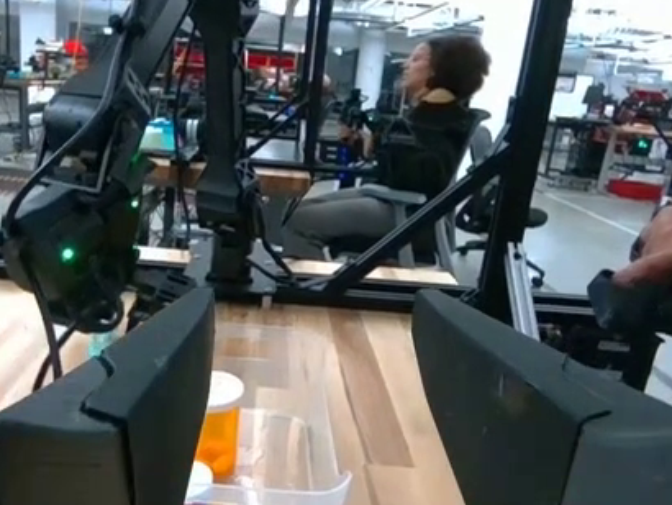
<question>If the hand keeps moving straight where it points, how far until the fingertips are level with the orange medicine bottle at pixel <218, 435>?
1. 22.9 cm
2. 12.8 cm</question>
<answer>1.</answer>
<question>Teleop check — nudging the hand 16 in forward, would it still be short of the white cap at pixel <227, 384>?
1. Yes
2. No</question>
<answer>2.</answer>
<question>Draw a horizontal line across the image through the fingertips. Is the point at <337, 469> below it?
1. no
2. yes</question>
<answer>2.</answer>
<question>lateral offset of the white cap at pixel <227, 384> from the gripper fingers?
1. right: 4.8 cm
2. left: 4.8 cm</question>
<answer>2.</answer>
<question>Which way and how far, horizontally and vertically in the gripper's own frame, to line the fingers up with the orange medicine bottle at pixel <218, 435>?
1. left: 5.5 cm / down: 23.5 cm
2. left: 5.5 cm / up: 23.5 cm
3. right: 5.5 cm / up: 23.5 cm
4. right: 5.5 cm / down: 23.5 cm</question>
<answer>1.</answer>
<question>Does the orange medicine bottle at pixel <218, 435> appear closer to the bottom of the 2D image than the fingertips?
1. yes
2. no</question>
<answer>1.</answer>
